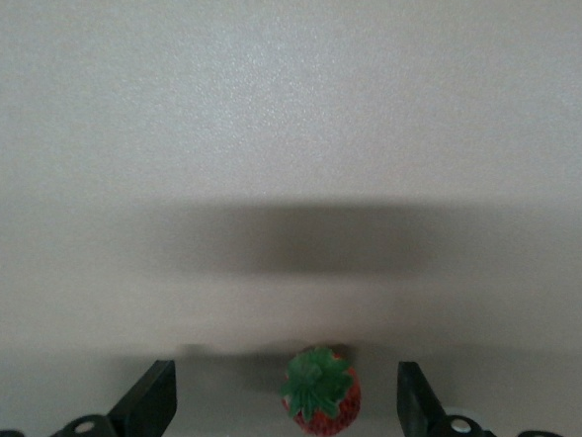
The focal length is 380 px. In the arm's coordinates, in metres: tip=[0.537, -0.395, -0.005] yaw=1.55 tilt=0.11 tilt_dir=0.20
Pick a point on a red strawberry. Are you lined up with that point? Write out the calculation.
Red strawberry: at (320, 392)
Going straight down, the gripper lands at: (287, 370)
Offset right in the image ~ 0.013 m
Offset up in the image ~ 0.003 m
Image right, in the arm's axes = (cos(yaw), sin(yaw)) = (cos(1.55), sin(1.55)) = (0.021, 1.000)
Image up, in the arm's axes = (-sin(yaw), cos(yaw)) = (-1.000, 0.021)
Move = offset right * image right + offset up * image up = 0.013 * (0.021, 1.000) + 0.003 * (-1.000, 0.021) = (-0.003, 0.013) m
Target = tip + move = (0.537, -0.395) + (-0.003, 0.013) = (0.534, -0.382) m
Length of the move = sqrt((-0.003)**2 + 0.013**2) = 0.013 m
Lined up (within 0.02 m)? 0.013 < 0.02, so yes
